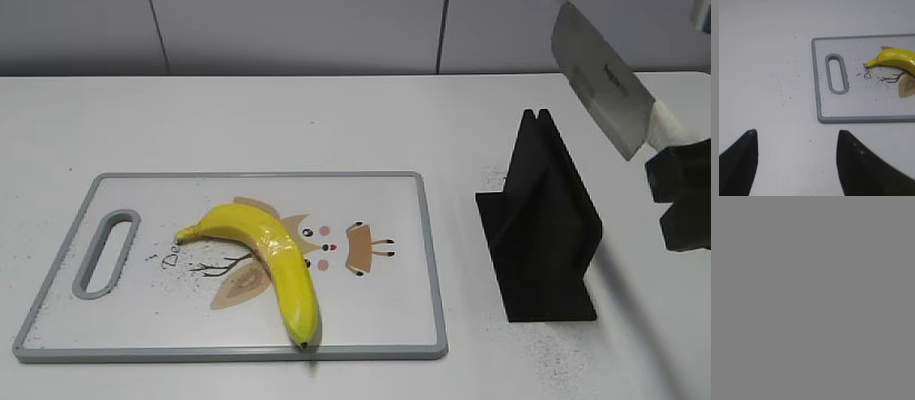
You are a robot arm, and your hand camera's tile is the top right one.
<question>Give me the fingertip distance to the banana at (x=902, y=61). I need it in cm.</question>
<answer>I'd put it at 37.3 centimetres.</answer>
